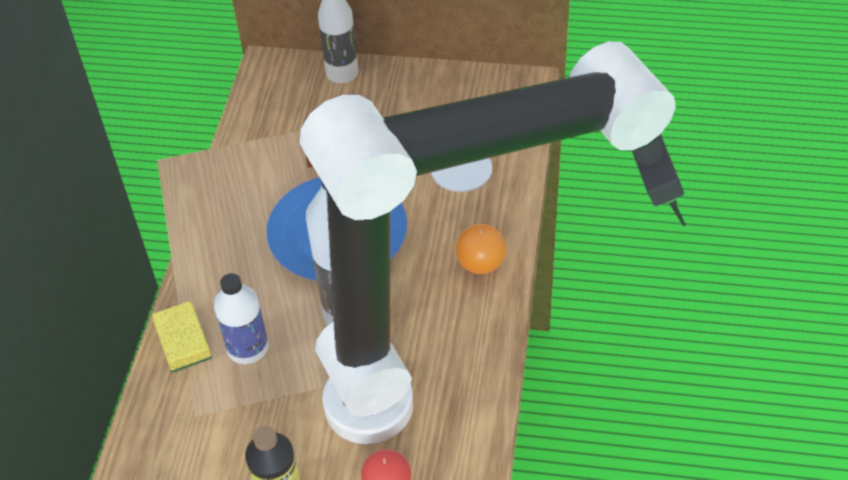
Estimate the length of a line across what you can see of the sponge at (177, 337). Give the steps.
Physical size ≈ 6.2 cm
Edge pixels: (161, 343), (201, 329)
Apparent size = sqrt((201 - 161)^2 + (343 - 329)^2) = 42 px
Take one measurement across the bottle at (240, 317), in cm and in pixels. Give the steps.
Physical size ≈ 6.2 cm
Edge pixels: (219, 323), (261, 313)
Apparent size = sqrt((261 - 219)^2 + (323 - 313)^2) = 43 px
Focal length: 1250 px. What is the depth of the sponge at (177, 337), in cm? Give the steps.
Distance = focal length * physical size / apparent size = 1250 * 6.2 / 42 = 184.5 cm
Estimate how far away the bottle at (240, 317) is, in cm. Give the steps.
Distance = focal length * physical size / apparent size = 1250 * 6.2 / 43 = 180.2 cm
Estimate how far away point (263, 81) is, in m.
2.29
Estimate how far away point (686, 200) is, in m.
3.15
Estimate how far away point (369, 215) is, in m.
1.44
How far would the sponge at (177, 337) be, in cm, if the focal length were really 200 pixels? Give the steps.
Distance = focal length * physical size / apparent size = 200 * 6.2 / 42 = 29.5 cm
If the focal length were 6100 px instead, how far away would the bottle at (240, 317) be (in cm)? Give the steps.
Distance = focal length * physical size / apparent size = 6100 * 6.2 / 43 = 879.5 cm
